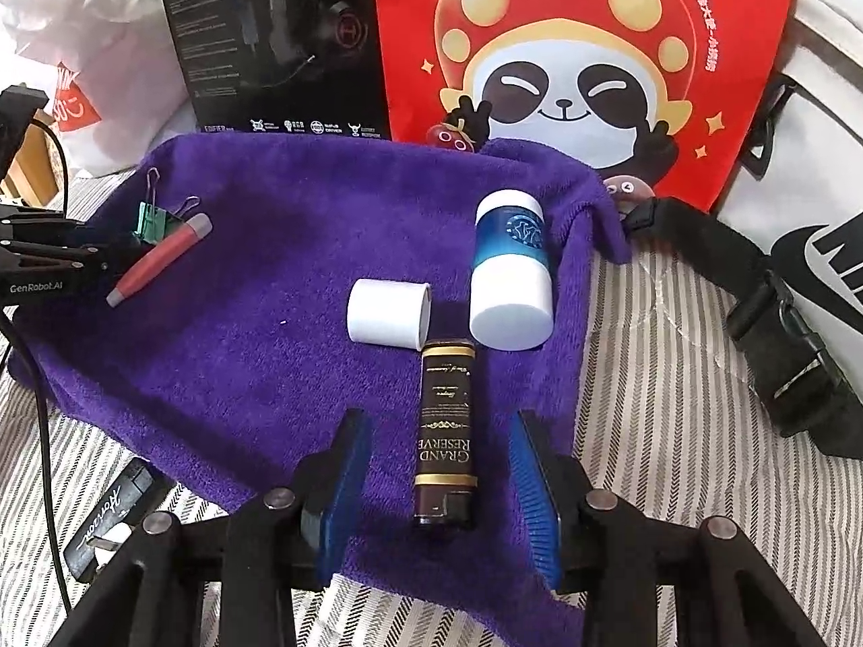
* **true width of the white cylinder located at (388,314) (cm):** 3
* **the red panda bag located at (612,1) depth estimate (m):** 0.15
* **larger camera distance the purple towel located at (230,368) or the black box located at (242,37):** black box
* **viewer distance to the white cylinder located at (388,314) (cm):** 17
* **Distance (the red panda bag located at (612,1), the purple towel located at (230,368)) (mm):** 264
